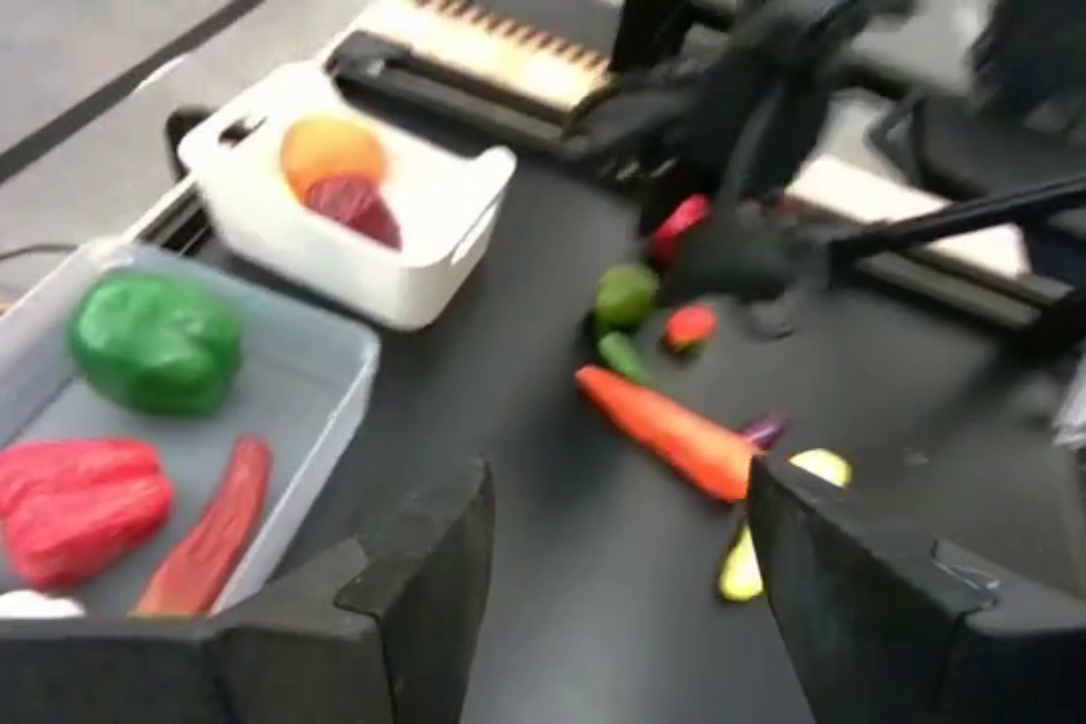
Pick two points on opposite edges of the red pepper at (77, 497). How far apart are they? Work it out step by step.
True span ≈ 7.1 cm
Edges: (49, 440), (111, 565)
Apparent span = √((111 - 49)² + (565 - 440)²) = 140 px
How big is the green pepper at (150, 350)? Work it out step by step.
True span ≈ 7.9 cm
Edges: (125, 407), (183, 281)
Apparent span = √((183 - 125)² + (407 - 281)²) = 139 px
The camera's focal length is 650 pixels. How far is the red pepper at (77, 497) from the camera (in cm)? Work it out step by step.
Distance from the camera = focal length · true span / apparent span = 650 · 7.1 / 140 = 33.0 cm
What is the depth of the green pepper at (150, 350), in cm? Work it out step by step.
Distance from the camera = focal length · true span / apparent span = 650 · 7.9 / 139 = 36.9 cm
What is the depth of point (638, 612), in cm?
39.8
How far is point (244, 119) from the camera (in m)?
0.471
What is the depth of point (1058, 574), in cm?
48.2
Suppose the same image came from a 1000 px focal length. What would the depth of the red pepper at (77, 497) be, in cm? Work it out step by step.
Distance from the camera = focal length · true span / apparent span = 1000 · 7.1 / 140 = 50.7 cm
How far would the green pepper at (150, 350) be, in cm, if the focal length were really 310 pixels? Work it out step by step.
Distance from the camera = focal length · true span / apparent span = 310 · 7.9 / 139 = 17.6 cm
